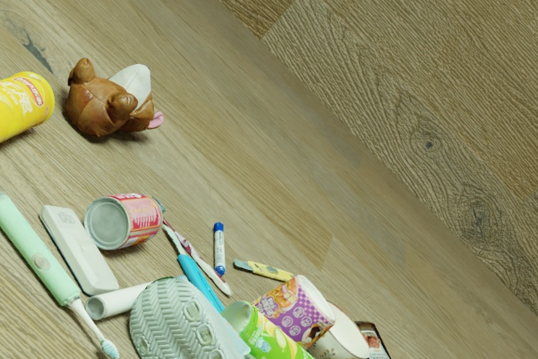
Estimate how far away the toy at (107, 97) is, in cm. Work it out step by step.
Opposite edges: (63, 113), (162, 113)
Real size across the line of sight: about 15.3 cm
Size in the image = 162 - 63 = 99 px
Focal length: about 760 px
Distance from the camera = focal length * real size / size in the image = 760 * 15.3 / 99 = 117.5 cm
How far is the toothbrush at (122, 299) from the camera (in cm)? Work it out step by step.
Opposite edges: (86, 302), (149, 285)
Real size across the line of sight: about 7.8 cm
Size in the image = sqrt((149 - 86)^2 + (302 - 285)^2) = 65 px
Distance from the camera = focal length * real size / size in the image = 760 * 7.8 / 65 = 91.2 cm
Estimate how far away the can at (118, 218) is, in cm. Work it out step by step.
Opposite edges: (83, 222), (162, 222)
Real size across the line of sight: about 9.9 cm
Size in the image = 162 - 83 = 79 px
Distance from the camera = focal length * real size / size in the image = 760 * 9.9 / 79 = 95.2 cm
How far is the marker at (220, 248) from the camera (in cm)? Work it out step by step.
Opposite edges: (218, 221), (220, 275)
Real size across the line of sight: about 8.3 cm
Size in the image = sqrt((220 - 218)^2 + (275 - 221)^2) = 54 px
Distance from the camera = focal length * real size / size in the image = 760 * 8.3 / 54 = 116.8 cm
